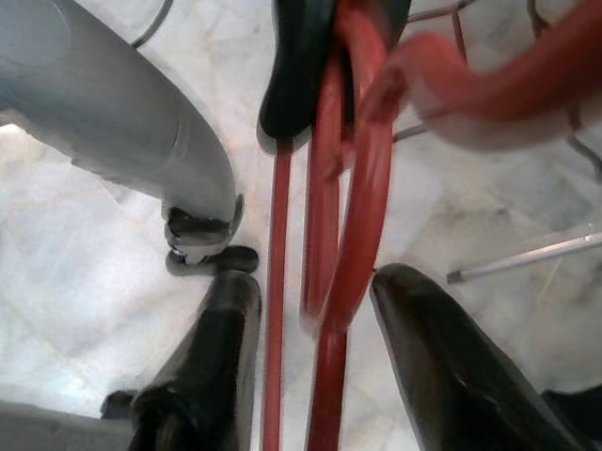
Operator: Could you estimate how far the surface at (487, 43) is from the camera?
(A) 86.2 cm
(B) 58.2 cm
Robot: (A) 86.2 cm
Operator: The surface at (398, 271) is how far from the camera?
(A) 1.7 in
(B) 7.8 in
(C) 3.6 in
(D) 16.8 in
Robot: (C) 3.6 in
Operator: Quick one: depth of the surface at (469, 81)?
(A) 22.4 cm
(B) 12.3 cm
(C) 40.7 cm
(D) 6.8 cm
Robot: (D) 6.8 cm
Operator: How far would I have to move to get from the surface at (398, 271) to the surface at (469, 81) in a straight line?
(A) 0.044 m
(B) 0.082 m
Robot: (A) 0.044 m
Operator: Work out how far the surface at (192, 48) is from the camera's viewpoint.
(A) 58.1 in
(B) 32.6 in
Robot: (B) 32.6 in
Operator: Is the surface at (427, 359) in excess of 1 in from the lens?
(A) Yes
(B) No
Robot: (A) Yes
